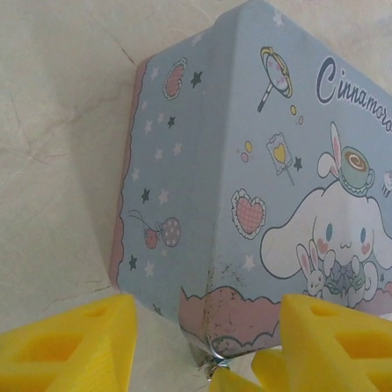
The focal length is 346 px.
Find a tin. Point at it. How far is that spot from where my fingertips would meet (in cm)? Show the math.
Where the fingertips would meet: pixel (208, 312), depth: about 9.3 cm
Tin: pixel (263, 172), depth: about 12.5 cm
Forward = object depth - fingertip depth = 12.5 - 9.3 = 3.2 cm
Right of the fingertips: about 2.0 cm
Down from the fingertips: about -3.9 cm
Straight-line distance = sqrt(forward^2 + right^2 + down^2) = sqrt(3.2^2 + 2.0^2 + (-3.9)^2) = 5.4 cm
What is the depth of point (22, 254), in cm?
14.1
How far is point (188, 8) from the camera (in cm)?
19.6
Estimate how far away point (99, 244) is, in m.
0.163
